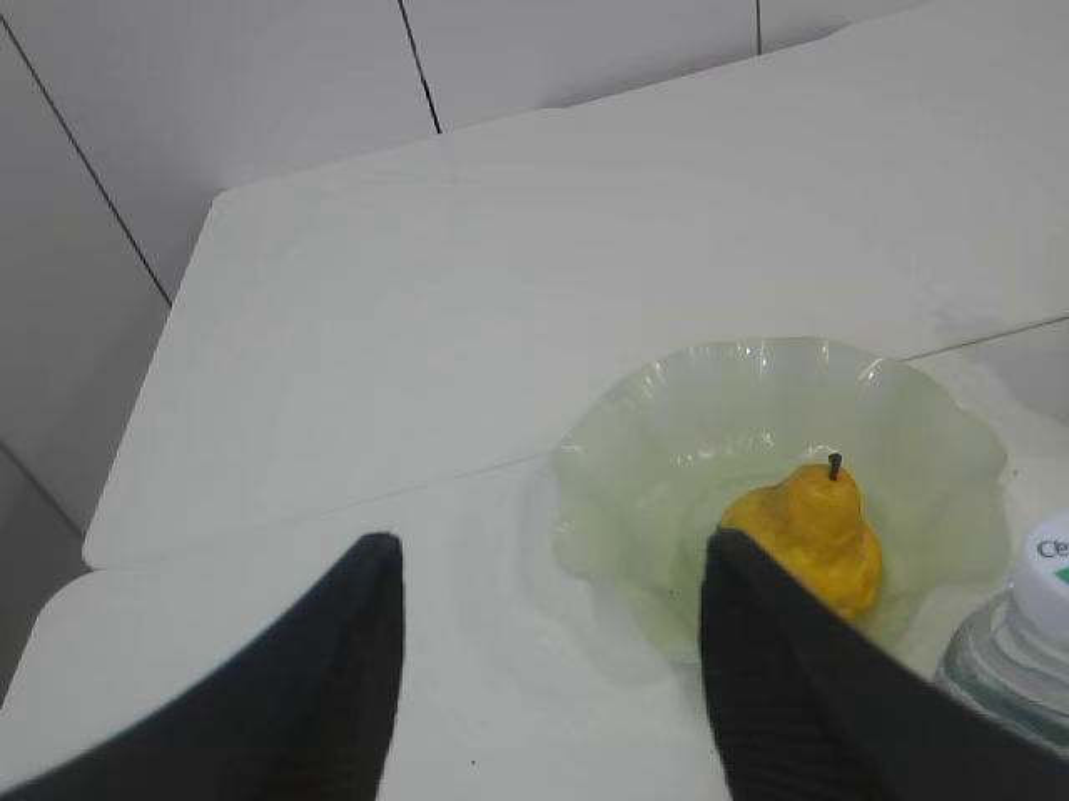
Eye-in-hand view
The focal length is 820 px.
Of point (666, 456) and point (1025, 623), point (666, 456) is lower.
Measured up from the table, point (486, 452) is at 0.0 centimeters.
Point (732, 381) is 3.6 centimeters above the table.
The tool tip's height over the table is 26.5 centimeters.
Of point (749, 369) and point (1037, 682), point (1037, 682) is higher.
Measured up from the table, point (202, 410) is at 0.0 centimeters.
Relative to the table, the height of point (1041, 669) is 14.3 centimeters.
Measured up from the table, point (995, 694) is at 12.8 centimeters.
